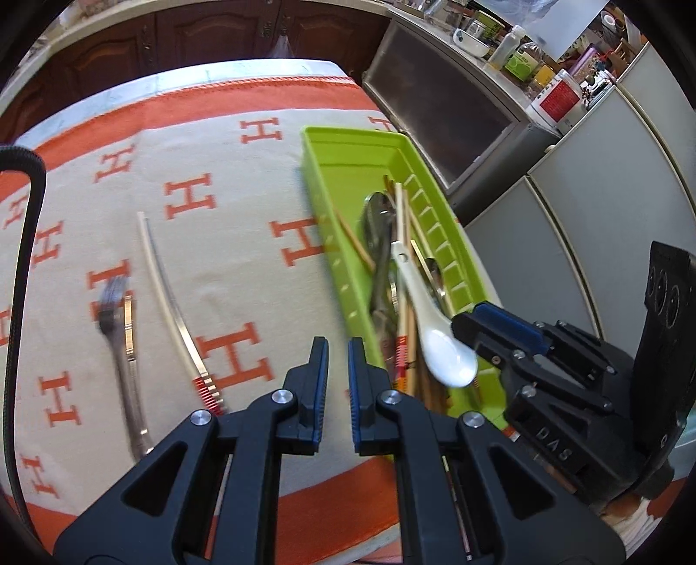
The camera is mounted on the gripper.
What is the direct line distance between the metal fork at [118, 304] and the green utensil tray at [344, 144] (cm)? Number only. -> 25.4
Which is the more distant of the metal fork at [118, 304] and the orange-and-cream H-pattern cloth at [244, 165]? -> orange-and-cream H-pattern cloth
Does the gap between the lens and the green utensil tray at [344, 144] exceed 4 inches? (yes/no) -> Yes.
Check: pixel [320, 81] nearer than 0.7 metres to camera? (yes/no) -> Yes.
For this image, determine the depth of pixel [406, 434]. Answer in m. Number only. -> 0.062
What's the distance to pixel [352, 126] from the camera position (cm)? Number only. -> 31.2
